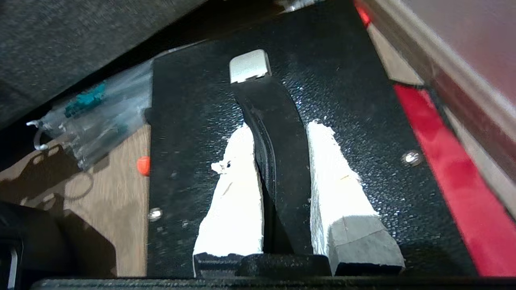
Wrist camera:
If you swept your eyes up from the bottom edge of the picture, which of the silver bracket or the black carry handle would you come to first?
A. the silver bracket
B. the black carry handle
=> B. the black carry handle
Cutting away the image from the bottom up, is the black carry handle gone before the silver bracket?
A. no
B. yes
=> B. yes
